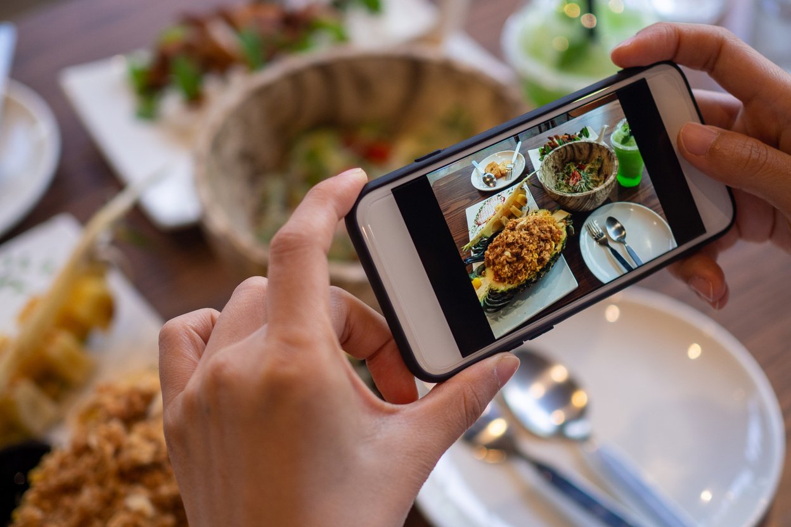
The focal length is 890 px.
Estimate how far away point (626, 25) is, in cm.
60.9
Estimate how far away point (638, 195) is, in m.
0.367
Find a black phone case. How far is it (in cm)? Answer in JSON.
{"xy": [459, 149], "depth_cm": 34.6}
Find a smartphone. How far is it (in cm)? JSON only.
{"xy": [535, 220], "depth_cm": 35.2}
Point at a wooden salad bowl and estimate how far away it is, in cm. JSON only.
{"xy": [322, 104], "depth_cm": 59.6}
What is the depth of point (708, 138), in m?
0.364
